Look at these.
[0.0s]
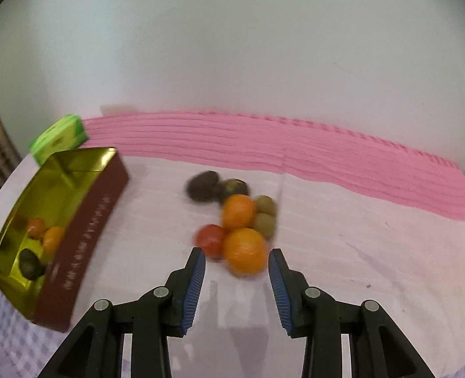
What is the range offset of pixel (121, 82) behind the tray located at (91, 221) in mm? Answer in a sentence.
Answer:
Pixel (121, 82) is 176 millimetres farther back.
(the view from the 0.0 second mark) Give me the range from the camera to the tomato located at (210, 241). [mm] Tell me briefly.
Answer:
Somewhere near 171 millimetres.
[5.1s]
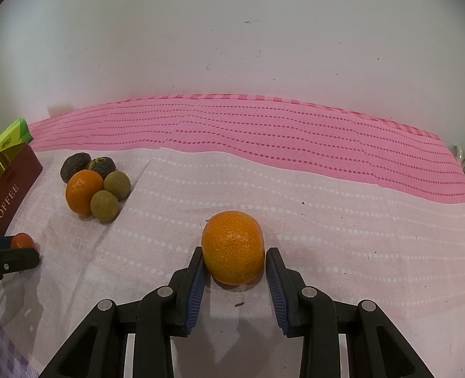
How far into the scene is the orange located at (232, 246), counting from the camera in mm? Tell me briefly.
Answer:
101 millimetres.
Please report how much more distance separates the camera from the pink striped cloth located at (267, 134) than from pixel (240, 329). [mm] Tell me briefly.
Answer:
Estimated 127 millimetres.
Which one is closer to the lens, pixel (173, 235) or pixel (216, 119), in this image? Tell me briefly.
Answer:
Going with pixel (173, 235).
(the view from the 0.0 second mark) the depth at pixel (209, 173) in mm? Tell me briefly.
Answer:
Looks like 223 millimetres.
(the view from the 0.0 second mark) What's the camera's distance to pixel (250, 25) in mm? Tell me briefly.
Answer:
About 247 millimetres.
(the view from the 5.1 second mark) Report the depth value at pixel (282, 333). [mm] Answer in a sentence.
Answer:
Its depth is about 92 millimetres.
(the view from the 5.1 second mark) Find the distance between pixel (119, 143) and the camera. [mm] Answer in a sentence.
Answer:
It's roughly 225 millimetres from the lens.
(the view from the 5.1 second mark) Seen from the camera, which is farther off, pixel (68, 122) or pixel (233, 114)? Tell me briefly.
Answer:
Pixel (68, 122), I'd say.
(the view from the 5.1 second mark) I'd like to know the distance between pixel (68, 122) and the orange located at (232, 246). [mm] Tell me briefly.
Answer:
Close to 429 millimetres.
